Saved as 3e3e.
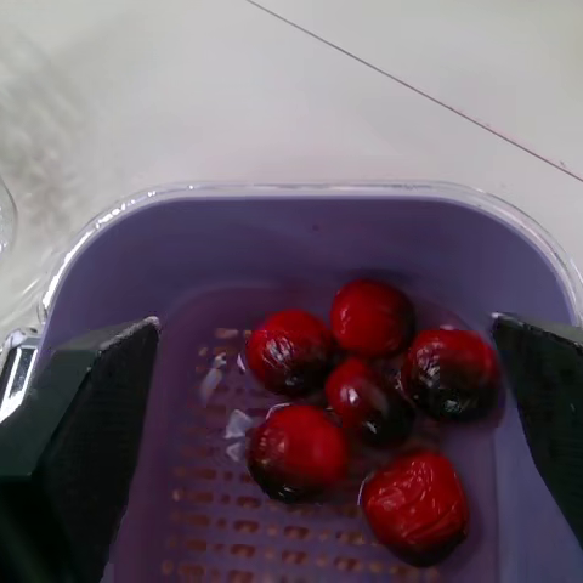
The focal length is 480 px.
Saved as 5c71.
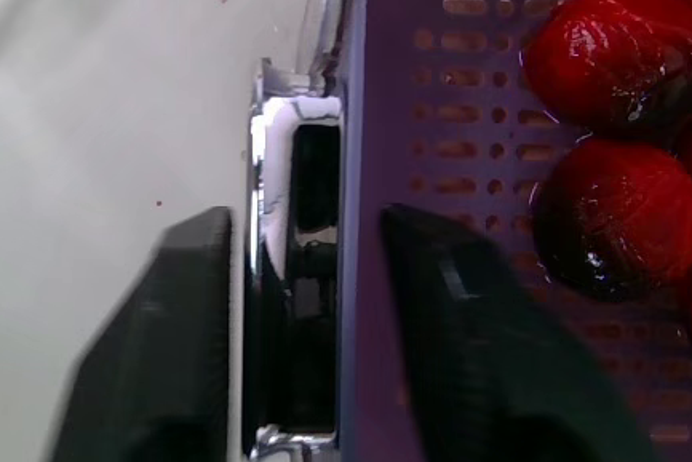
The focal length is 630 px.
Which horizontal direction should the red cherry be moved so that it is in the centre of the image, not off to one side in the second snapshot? left
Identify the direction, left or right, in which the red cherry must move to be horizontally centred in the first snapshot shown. left
